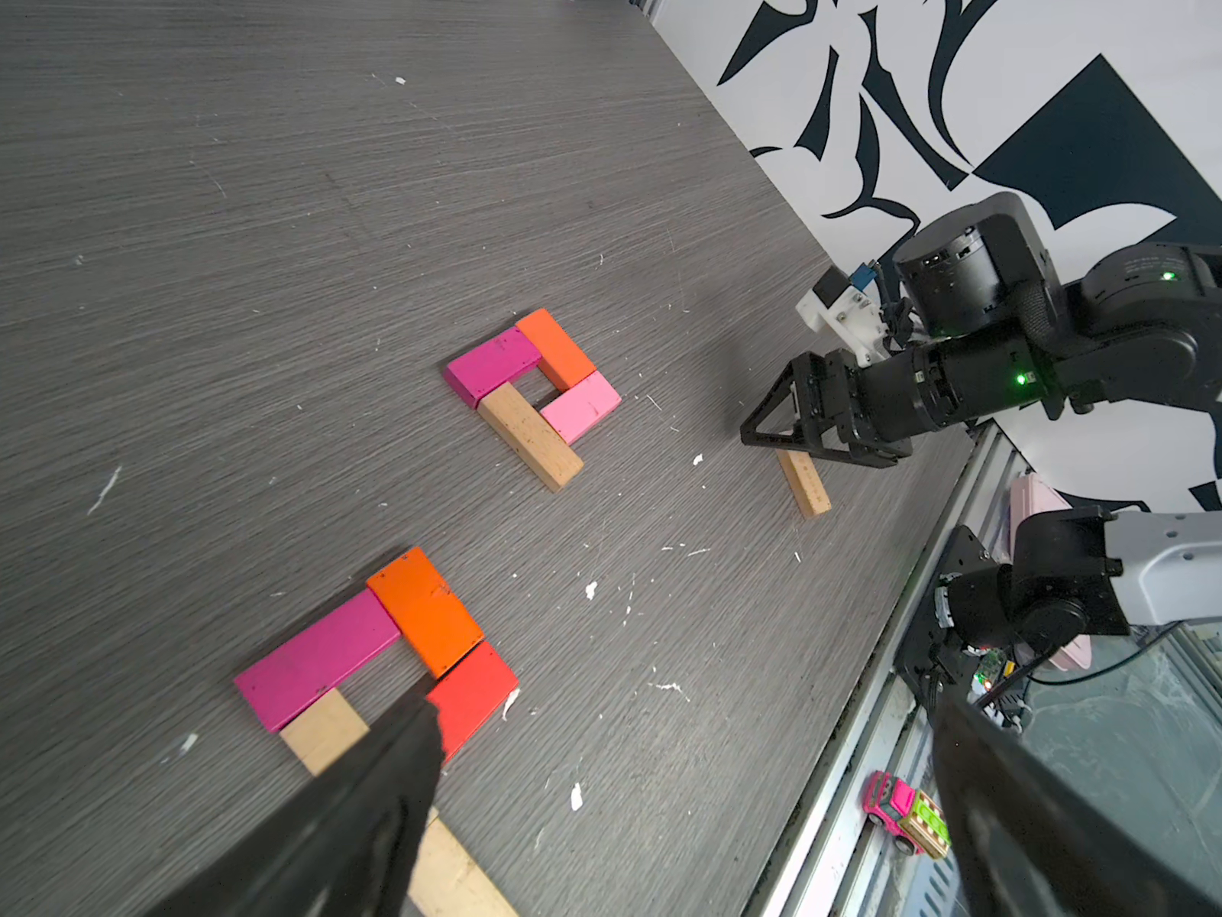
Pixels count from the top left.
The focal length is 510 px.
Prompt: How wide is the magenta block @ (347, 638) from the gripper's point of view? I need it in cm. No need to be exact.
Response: Around 3 cm.

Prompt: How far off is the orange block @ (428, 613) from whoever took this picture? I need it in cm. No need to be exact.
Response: Around 27 cm.

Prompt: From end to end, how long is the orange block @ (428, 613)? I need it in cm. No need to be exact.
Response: Around 6 cm.

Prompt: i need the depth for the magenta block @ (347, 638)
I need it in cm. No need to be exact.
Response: Around 25 cm.

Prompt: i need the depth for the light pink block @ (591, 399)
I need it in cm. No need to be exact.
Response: Around 38 cm.

